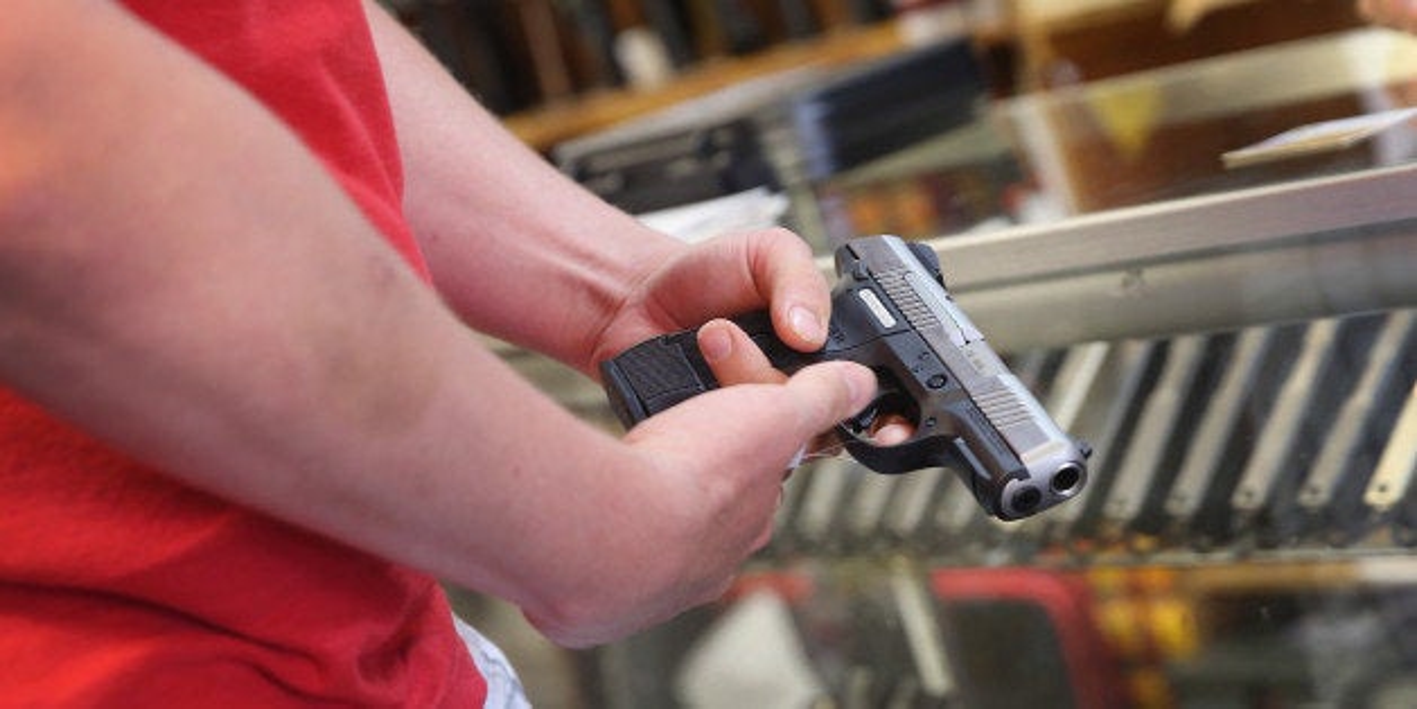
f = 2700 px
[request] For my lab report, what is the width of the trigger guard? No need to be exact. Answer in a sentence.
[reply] It's about 10 millimeters across.
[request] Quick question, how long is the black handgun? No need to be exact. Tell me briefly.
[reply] Somewhere around 184 millimeters.
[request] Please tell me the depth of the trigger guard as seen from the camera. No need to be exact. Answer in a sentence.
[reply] Its depth is about 998 millimeters.
